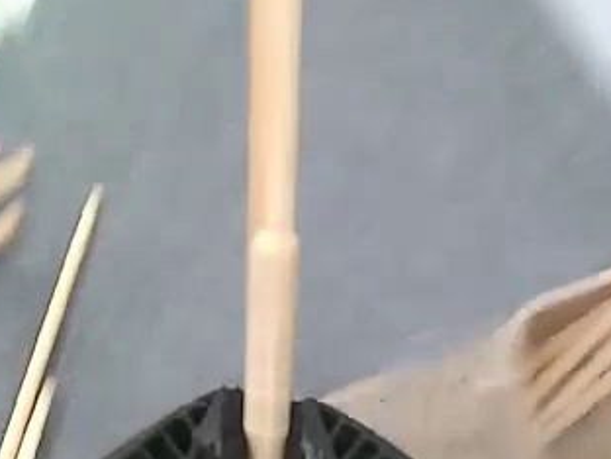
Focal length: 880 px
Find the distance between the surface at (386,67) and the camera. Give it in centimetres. 43.1 centimetres
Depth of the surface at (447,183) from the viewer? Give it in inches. 16.6 inches
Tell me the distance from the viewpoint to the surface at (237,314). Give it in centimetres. 36.5 centimetres
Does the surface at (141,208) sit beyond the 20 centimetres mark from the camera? yes
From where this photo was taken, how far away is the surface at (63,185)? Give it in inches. 14.1 inches
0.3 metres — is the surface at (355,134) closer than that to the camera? no
